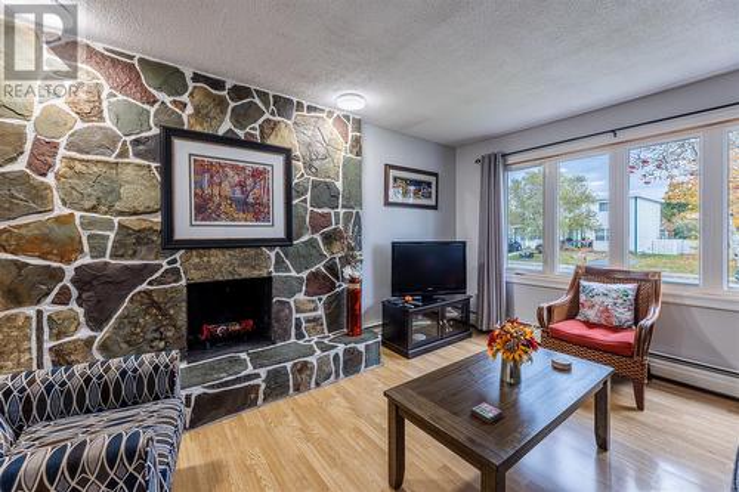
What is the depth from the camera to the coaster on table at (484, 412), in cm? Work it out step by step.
Edges: (473, 406), (499, 419)
Real size across the view ≈ 12.7 cm
Size in pixels = √((499 − 473)² + (419 − 406)²) = 29 px
Focal length ≈ 320 px
Distance = focal length × real size / size in pixels = 320 × 12.7 / 29 = 140.1 cm
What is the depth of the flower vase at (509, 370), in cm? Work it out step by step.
Edges: (510, 360), (511, 385)
Real size across the view ≈ 13.7 cm
Size in pixels = √((511 − 510)² + (385 − 360)²) = 25 px
Distance = focal length × real size / size in pixels = 320 × 13.7 / 25 = 175.4 cm
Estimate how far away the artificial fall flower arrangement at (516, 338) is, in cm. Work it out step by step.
Edges: (486, 342), (540, 342)
Real size across the view ≈ 28.4 cm
Size in pixels = 540 − 486 = 54 px
Distance = focal length × real size / size in pixels = 320 × 28.4 / 54 = 168.3 cm
